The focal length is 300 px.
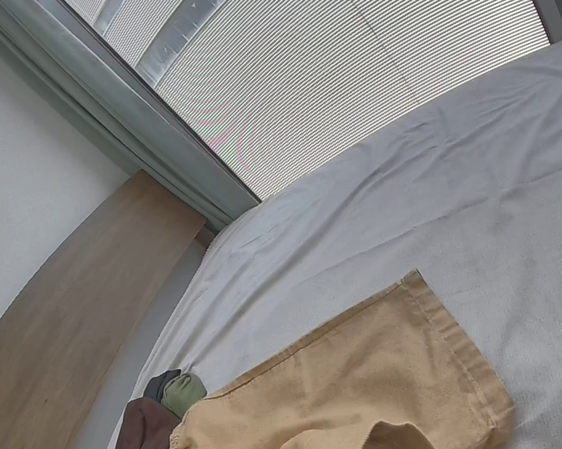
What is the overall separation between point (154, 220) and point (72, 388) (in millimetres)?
737

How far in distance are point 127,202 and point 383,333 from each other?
4.141 ft

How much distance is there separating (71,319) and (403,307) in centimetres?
105.4

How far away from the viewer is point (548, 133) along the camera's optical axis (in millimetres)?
376

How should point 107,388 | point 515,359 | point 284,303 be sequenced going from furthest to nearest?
point 107,388 → point 284,303 → point 515,359

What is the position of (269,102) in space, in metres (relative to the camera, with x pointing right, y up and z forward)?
(-0.056, 0.477, 1.213)

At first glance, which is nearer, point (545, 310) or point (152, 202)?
point (545, 310)

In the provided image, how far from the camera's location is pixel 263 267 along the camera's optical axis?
757mm

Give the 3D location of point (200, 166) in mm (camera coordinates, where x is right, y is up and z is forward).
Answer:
(-340, 247, 1329)

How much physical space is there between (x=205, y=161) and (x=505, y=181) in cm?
116.4

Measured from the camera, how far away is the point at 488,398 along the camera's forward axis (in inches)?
6.71

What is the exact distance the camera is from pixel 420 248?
0.394m

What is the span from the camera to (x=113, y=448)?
659mm

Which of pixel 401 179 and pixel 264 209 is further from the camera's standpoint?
pixel 264 209

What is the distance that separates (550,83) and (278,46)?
0.881 meters

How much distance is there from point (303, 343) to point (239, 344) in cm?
21.7

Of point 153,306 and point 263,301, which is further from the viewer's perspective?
point 153,306

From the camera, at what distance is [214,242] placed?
54.33 inches

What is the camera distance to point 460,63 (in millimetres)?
912

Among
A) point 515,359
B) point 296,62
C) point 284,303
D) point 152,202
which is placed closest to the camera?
point 515,359

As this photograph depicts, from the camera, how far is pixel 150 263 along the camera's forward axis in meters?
1.215

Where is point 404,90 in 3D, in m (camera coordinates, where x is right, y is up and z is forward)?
(0.414, 0.499, 1.026)

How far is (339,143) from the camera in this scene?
121.3 centimetres
